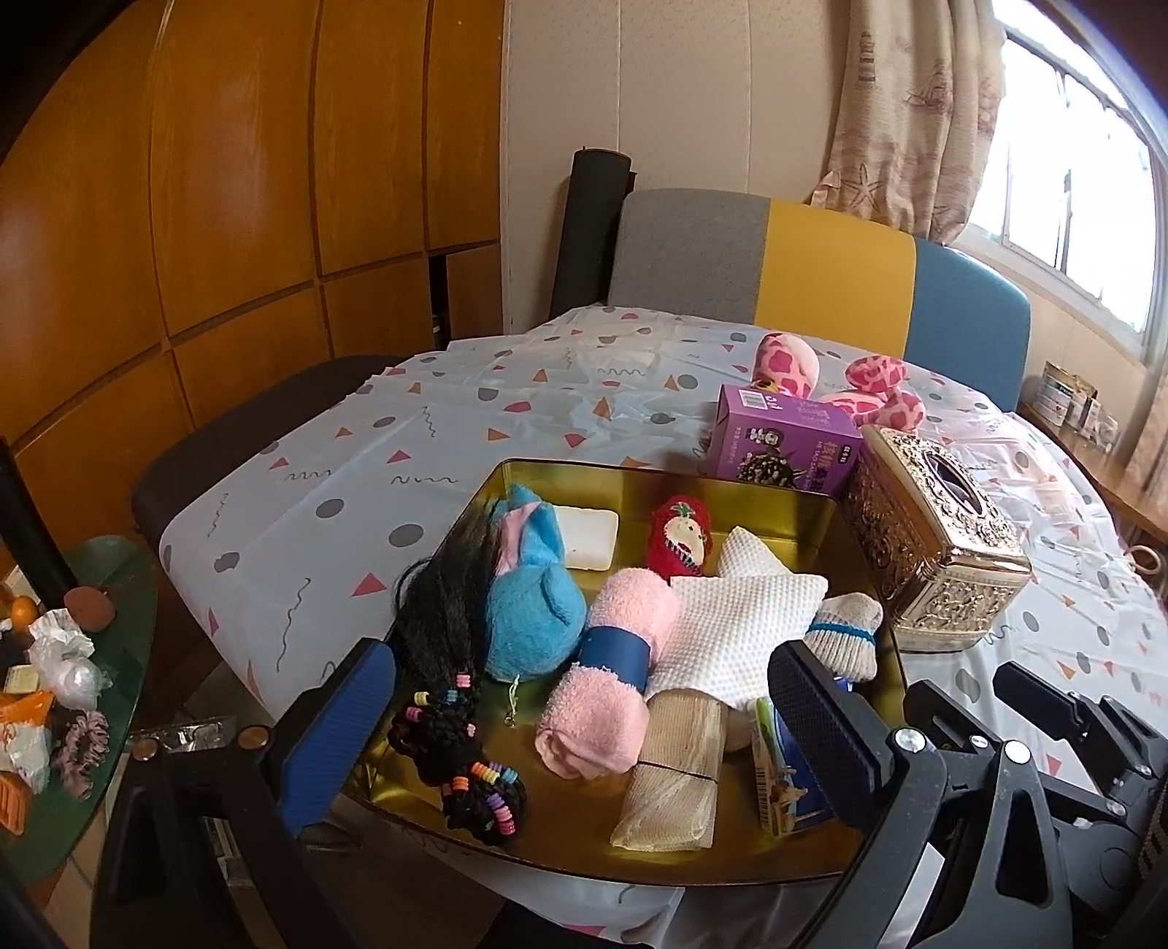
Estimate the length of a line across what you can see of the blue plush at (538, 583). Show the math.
True span ≈ 4.3 cm
Edge pixels: (491, 583), (575, 583)
Apparent span = 575 − 491 = 84 px
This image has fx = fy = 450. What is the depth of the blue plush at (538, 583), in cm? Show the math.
Distance = focal length × true span ÷ apparent span = 450 × 4.3 ÷ 84 = 23.0 cm
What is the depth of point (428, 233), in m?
1.029
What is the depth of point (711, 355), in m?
0.696
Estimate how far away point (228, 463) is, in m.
0.468
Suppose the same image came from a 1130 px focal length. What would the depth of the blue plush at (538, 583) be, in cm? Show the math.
Distance = focal length × true span ÷ apparent span = 1130 × 4.3 ÷ 84 = 57.8 cm
